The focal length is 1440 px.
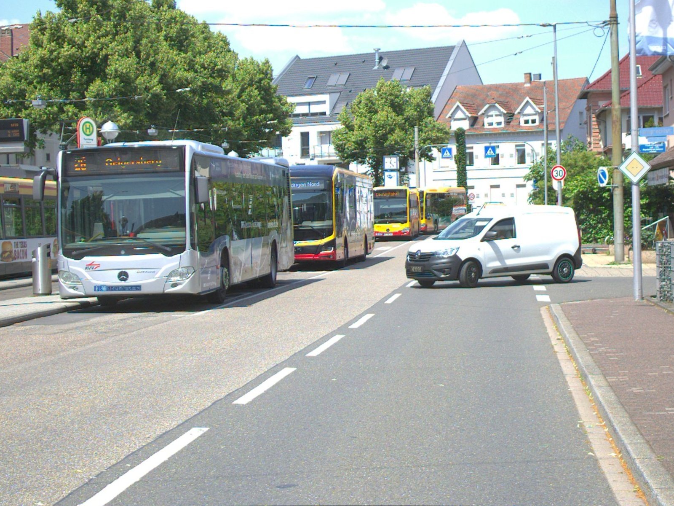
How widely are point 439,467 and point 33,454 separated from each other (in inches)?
106

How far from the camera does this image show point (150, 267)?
2512cm

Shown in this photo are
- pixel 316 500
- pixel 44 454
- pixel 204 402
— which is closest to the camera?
pixel 316 500

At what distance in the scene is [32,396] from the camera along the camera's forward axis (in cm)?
1261

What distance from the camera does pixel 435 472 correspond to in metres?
8.73

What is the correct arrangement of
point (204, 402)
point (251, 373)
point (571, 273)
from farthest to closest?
point (571, 273)
point (251, 373)
point (204, 402)

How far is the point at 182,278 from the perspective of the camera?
2516 cm

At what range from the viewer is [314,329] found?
67.4 feet

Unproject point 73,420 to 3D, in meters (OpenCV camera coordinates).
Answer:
(-2.01, 1.27, 11.03)

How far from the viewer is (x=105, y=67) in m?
72.0

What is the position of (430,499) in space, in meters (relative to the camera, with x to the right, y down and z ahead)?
(0.51, 1.33, 7.84)

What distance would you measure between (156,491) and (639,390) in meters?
5.48

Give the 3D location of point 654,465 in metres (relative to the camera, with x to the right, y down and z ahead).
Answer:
(1.88, 1.25, 8.53)

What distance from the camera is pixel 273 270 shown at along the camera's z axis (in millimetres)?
31776

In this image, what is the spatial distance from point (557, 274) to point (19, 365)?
23.1 meters

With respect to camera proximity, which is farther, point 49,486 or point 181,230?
point 181,230

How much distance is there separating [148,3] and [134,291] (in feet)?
166

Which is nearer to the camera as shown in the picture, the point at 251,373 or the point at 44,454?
the point at 44,454

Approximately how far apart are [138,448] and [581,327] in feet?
35.7

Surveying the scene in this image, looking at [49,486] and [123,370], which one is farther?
[123,370]

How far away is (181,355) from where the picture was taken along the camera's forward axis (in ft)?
53.7

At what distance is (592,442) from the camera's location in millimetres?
9999

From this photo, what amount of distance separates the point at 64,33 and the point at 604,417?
60.2 metres
